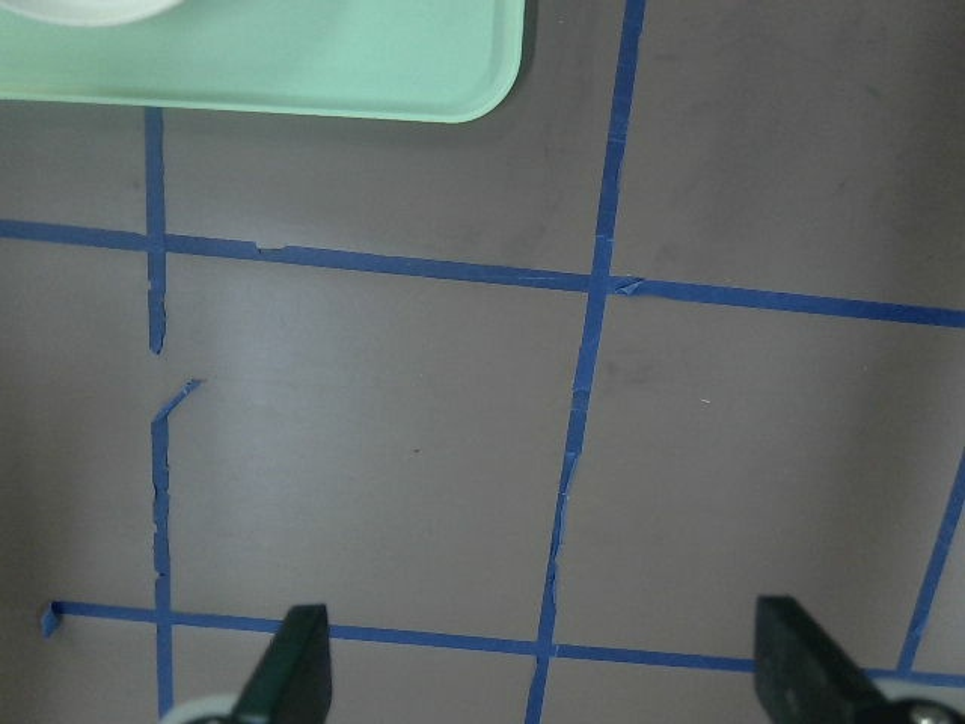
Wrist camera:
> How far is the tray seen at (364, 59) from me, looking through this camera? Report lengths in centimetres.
35.2 cm
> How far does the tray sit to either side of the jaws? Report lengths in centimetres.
left by 7.5 cm
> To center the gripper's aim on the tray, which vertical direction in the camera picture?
up
